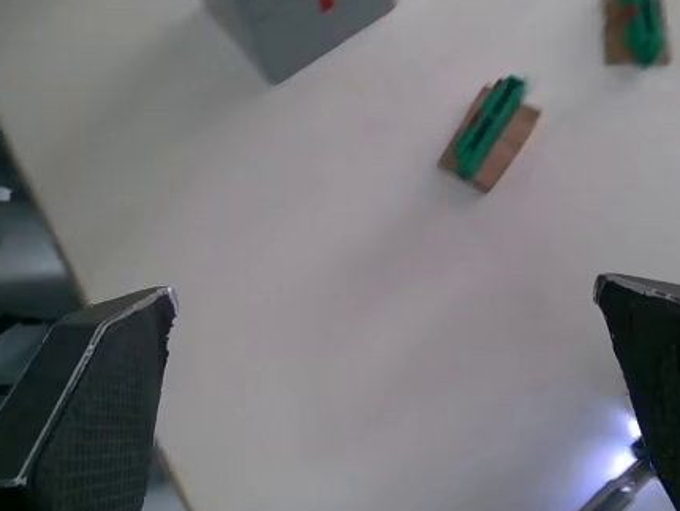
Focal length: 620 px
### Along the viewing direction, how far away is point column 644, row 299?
3.4 in.

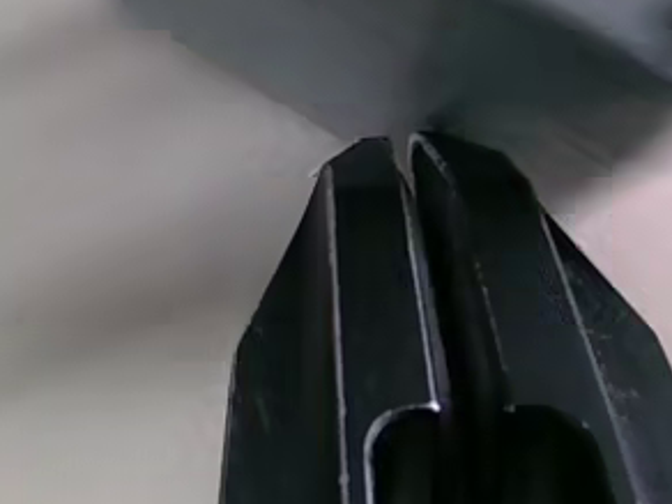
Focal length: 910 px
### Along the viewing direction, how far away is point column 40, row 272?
4.2 in.

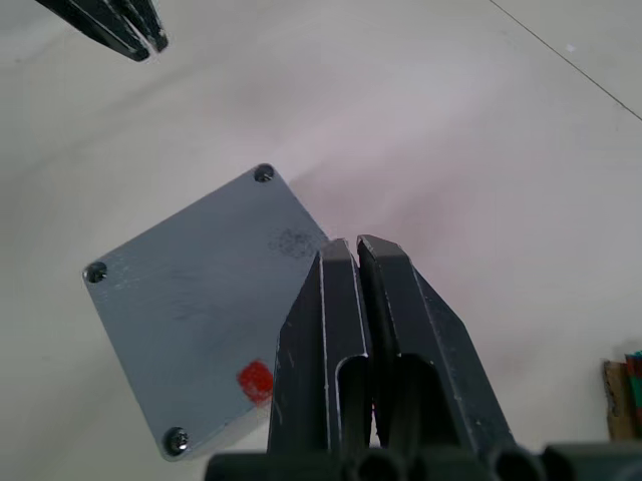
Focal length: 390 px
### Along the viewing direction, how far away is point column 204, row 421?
4.4 in.

